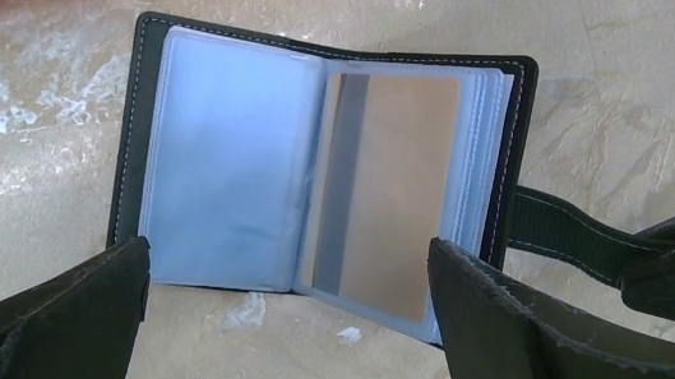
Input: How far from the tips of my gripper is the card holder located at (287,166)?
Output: 52 mm.
